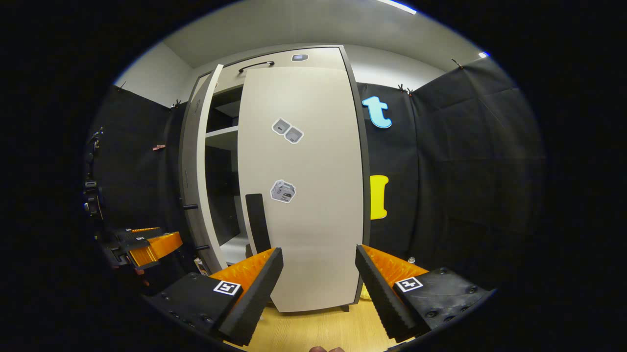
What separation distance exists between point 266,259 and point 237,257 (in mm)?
418

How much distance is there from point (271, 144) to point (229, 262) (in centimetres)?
42.0

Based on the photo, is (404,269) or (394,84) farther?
(394,84)

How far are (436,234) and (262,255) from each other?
1.151 meters

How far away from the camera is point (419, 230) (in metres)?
0.954

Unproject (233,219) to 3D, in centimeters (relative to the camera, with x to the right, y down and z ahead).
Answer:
(-37.1, 20.9, 63.4)

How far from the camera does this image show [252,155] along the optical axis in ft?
1.006

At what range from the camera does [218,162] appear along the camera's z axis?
538mm

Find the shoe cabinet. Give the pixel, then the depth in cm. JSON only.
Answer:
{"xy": [274, 63], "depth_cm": 32.6}

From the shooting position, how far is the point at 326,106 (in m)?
0.320

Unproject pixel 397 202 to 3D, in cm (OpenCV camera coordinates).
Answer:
(58.6, 18.4, 99.1)

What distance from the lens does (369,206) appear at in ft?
1.100

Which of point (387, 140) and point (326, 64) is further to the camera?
point (387, 140)

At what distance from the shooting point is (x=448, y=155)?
2.258 feet

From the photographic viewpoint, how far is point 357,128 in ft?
1.073

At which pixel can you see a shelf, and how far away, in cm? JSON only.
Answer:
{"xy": [223, 137], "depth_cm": 40.3}

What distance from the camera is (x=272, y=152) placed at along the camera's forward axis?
31.2 cm

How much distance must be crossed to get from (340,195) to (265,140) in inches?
8.16

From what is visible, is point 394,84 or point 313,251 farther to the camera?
point 394,84
